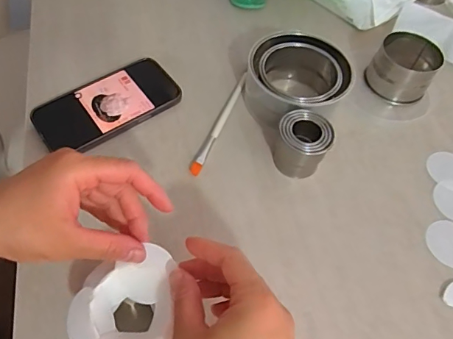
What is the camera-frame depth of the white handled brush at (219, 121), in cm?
49.4
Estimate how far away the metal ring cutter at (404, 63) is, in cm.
52.8
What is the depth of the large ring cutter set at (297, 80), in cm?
49.7
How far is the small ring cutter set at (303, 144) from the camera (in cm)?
45.2
